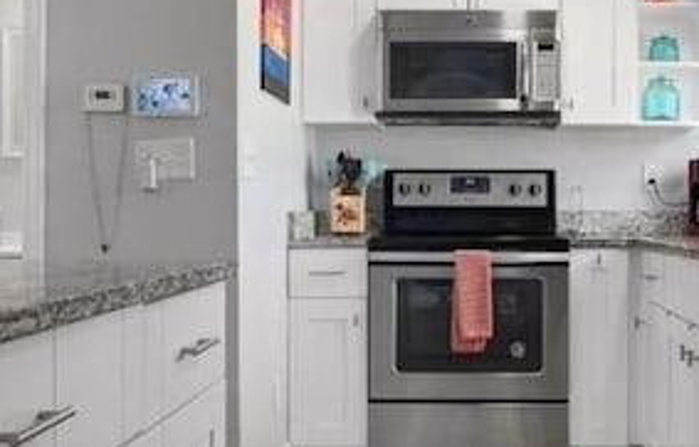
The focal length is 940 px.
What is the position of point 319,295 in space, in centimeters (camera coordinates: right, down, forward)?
(-11, 28, 372)

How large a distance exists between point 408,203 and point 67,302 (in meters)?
3.08

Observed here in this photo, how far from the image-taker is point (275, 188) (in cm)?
356

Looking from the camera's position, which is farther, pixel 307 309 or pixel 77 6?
pixel 307 309

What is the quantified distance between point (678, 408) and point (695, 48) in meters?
2.01

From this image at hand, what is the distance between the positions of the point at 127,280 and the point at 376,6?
9.12 feet

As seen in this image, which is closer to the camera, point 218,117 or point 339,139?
point 218,117

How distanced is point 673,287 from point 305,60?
6.08ft

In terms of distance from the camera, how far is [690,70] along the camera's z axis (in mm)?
4218

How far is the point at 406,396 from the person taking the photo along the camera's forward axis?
3.67 meters

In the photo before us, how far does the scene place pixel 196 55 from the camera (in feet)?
9.86

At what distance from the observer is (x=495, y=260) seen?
363cm

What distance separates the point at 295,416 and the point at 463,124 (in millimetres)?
1478

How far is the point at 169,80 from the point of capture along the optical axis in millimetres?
3003

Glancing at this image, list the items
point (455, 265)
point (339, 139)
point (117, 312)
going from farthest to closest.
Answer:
1. point (339, 139)
2. point (455, 265)
3. point (117, 312)

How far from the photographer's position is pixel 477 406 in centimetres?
364

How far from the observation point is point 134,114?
3.03 m

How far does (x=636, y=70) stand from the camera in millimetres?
3952

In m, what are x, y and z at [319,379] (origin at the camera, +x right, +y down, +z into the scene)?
(-0.11, 0.60, 3.72)

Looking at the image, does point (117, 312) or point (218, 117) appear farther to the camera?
point (218, 117)

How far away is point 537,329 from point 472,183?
815mm

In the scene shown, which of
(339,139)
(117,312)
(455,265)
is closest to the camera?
(117,312)

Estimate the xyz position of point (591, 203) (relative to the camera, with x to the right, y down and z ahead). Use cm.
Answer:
(113, -9, 430)
